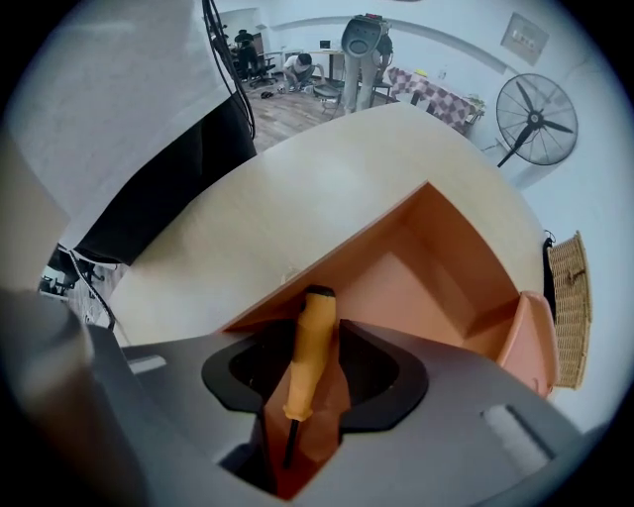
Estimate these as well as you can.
Which has the lower depth value, the box floor seen at (417, 288) or the point at (314, 338)? Use a full sentence. If something is missing from the image, reply not visible.
Answer:
Of the box floor seen at (417, 288) and the point at (314, 338), the lower depth value goes to the point at (314, 338).
Find a screwdriver and give the pixel. If something is missing from the image, reply not visible.
Answer:
(309, 347)
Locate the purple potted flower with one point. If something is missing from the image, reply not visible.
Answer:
not visible
200 mm — is the point at (349, 181) closer than that to the camera?
Answer:
Yes.
